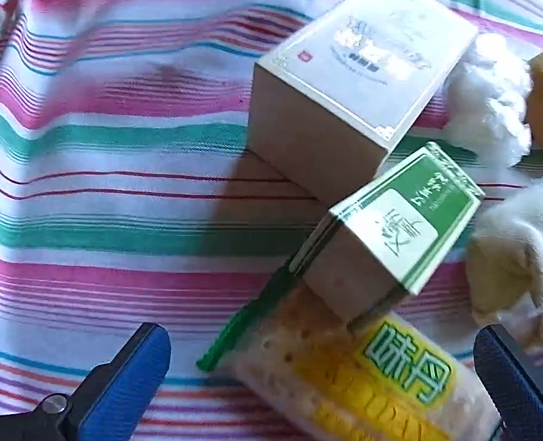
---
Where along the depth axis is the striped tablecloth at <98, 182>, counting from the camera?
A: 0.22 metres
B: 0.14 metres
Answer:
B
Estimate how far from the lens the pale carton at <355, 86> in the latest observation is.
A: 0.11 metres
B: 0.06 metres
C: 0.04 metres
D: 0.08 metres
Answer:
A
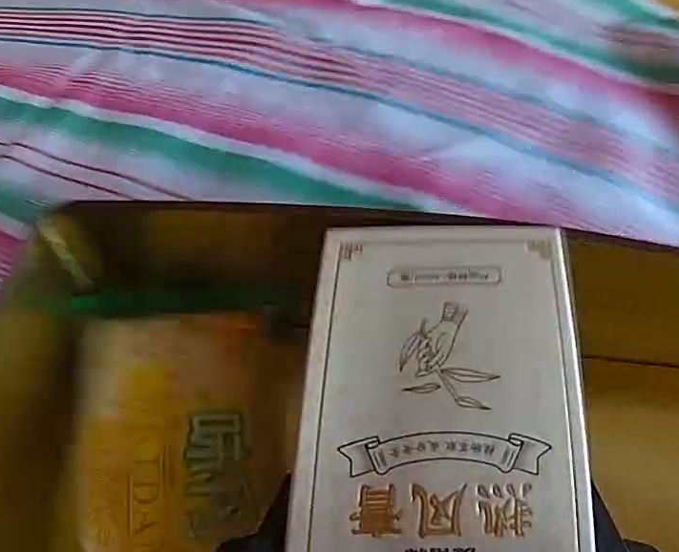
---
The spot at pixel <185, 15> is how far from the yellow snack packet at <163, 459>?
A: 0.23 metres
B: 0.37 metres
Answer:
A
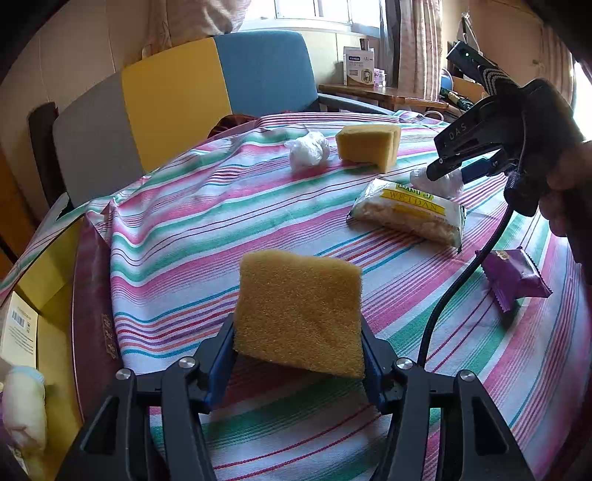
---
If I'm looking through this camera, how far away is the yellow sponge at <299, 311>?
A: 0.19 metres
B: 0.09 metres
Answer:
B
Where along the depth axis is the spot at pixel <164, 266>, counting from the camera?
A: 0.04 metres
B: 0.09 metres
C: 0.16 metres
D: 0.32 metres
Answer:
C
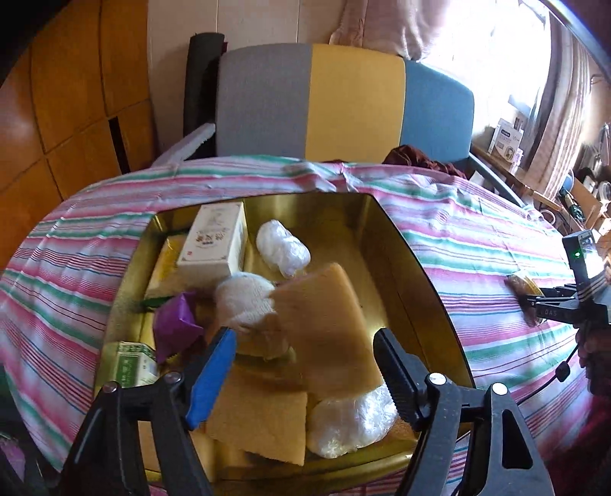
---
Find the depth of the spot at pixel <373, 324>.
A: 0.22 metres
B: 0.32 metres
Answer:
A
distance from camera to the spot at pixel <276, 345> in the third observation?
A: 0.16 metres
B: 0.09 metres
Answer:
B
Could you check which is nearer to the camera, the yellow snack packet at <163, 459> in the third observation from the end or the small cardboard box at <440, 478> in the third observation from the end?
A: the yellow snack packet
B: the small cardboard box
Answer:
B
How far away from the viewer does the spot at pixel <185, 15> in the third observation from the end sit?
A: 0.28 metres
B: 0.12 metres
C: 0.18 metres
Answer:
A
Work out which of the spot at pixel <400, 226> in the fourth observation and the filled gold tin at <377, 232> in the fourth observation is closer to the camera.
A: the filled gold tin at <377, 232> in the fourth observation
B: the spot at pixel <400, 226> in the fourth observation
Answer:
A
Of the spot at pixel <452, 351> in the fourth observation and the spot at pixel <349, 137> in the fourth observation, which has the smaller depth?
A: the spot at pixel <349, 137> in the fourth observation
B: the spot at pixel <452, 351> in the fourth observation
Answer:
B
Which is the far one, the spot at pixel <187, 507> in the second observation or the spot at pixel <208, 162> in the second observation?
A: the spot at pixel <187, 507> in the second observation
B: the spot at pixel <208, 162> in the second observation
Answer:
B
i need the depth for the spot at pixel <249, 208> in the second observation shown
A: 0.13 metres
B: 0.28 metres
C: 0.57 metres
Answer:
A
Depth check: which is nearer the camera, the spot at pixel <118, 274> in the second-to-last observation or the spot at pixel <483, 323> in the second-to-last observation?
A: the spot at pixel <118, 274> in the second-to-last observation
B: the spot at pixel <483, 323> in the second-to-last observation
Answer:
B
